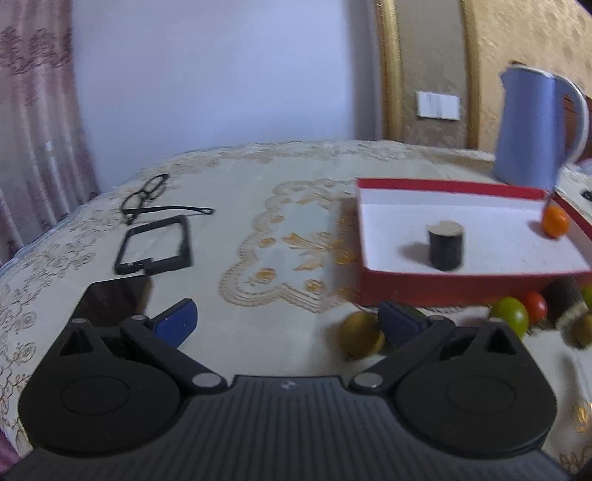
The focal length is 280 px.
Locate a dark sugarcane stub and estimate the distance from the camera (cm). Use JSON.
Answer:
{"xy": [446, 245], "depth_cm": 20.4}

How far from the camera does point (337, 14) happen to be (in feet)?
2.396

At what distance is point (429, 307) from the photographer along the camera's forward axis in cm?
18.1

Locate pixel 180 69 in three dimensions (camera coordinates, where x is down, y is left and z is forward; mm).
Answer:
(-603, 397, 827)

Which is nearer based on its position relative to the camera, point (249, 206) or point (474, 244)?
point (474, 244)

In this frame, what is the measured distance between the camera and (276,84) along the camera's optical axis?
86.7 centimetres

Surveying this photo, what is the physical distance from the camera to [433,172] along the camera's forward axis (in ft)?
1.446

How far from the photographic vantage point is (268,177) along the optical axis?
1.529 ft

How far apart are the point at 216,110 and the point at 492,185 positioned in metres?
0.902

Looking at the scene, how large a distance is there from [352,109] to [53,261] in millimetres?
968

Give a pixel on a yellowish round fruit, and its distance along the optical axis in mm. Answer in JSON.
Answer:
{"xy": [360, 335], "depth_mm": 147}

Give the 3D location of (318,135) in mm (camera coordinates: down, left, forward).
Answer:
(-357, -109, 955)

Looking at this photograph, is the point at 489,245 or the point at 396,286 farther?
the point at 489,245

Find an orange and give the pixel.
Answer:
(554, 221)

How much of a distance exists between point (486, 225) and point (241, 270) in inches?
11.11

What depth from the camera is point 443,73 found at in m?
0.732

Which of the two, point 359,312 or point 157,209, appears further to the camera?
point 157,209

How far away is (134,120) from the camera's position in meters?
0.911

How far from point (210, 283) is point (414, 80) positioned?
912 millimetres

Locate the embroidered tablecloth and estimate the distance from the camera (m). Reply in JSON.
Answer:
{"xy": [258, 221], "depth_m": 0.327}

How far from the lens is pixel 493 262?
21.2 centimetres
